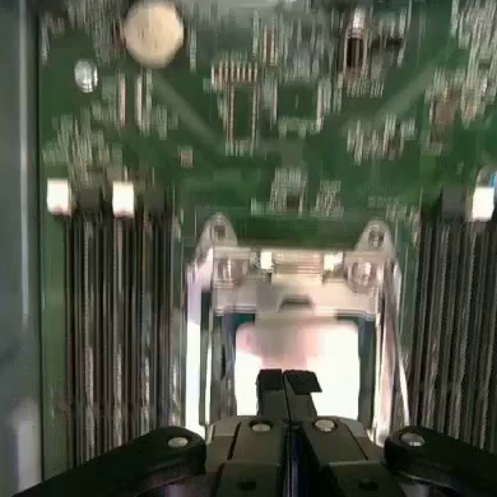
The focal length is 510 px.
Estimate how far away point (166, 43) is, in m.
0.175
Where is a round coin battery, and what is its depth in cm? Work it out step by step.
Position in the image: (152, 28)
Edges: (129, 54), (176, 7)
Size in the image = √((176 − 129)² + (54 − 7)²) = 66 px
Physical size ≈ 2.3 cm
Distance = focal length × physical size ÷ size in the image = 510 × 2.3 ÷ 66 = 17.8 cm
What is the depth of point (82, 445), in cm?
19.0
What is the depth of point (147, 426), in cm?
18.9
